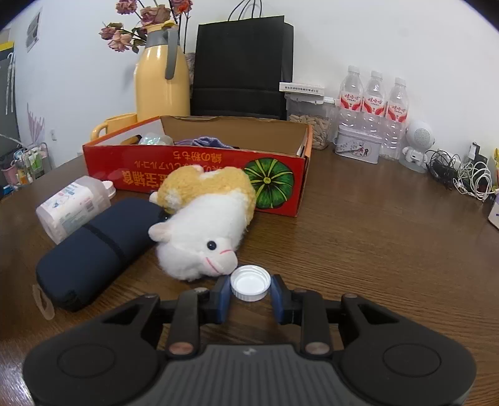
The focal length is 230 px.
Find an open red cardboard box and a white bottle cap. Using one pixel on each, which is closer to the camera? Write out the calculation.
Open red cardboard box: pixel (202, 155), depth ≈ 24.0 cm
White bottle cap: pixel (250, 283), depth ≈ 16.5 cm
Compare the depths: 16.5 < 24.0
Closer to the camera: white bottle cap
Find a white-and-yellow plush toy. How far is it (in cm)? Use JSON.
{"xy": [203, 225], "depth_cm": 16.6}
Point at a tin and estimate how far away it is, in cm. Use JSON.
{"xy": [359, 147], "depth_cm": 46.2}
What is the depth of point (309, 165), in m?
0.410
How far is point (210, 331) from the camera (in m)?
0.143
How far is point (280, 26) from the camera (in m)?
0.383
